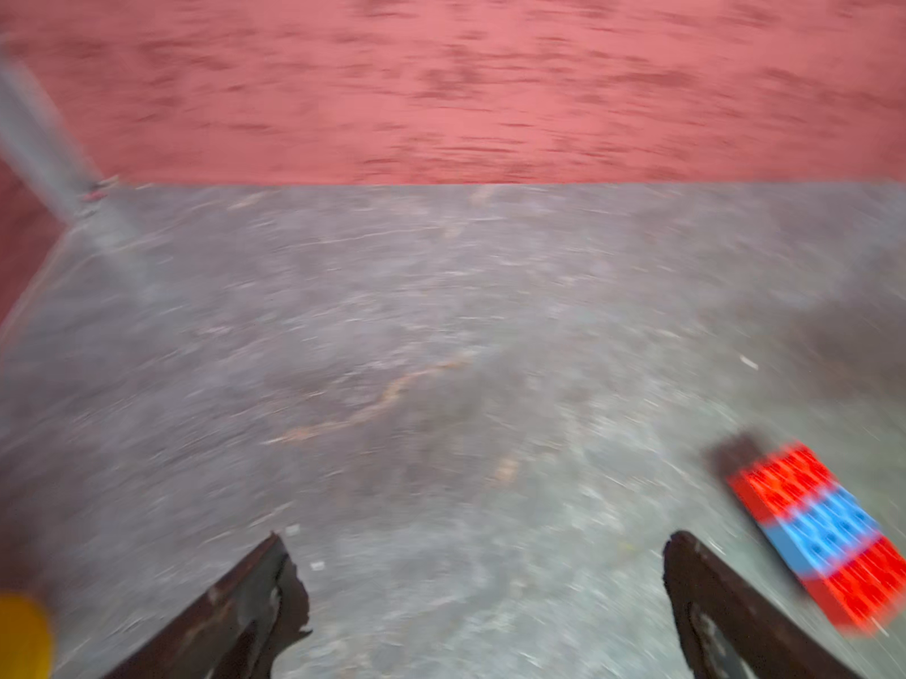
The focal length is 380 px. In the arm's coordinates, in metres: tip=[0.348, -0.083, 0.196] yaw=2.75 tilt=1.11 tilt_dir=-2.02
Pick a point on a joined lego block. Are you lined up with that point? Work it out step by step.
Joined lego block: at (875, 585)
Spot straight below the gripper: (443, 605)
Offset right in the picture ≈ 0.272 m
Offset up in the picture ≈ 0.009 m
Picture right, in the arm's axes = (cos(yaw), sin(yaw)) = (cos(2.75), sin(2.75)) = (-0.924, 0.382)
Picture up, in the arm's axes = (-sin(yaw), cos(yaw)) = (-0.382, -0.924)
Move = offset right · picture right + offset up · picture up = 0.272 · (-0.924, 0.382) + 0.009 · (-0.382, -0.924) = (-0.255, 0.096) m
Target = tip + move = (0.348, -0.083) + (-0.255, 0.096) = (0.093, 0.013) m
Distance to move = √((-0.255)² + 0.096²) = 0.272 m
Lined up (within 0.02 m)? 0.272 ≥ 0.02, so no
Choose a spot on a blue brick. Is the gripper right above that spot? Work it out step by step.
Blue brick: at (830, 529)
Spot straight below the gripper: (443, 605)
Offset right in the picture ≈ 0.261 m
Offset up in the picture ≈ 0.039 m
Picture right, in the arm's axes = (cos(yaw), sin(yaw)) = (cos(2.75), sin(2.75)) = (-0.924, 0.382)
Picture up, in the arm's axes = (-sin(yaw), cos(yaw)) = (-0.382, -0.924)
Move = offset right · picture right + offset up · picture up = 0.261 · (-0.924, 0.382) + 0.039 · (-0.382, -0.924) = (-0.256, 0.064) m
Target = tip + move = (0.348, -0.083) + (-0.256, 0.064) = (0.092, -0.019) m
Distance to move = √((-0.256)² + 0.064²) = 0.264 m
Lined up (within 0.02 m)? 0.264 ≥ 0.02, so no
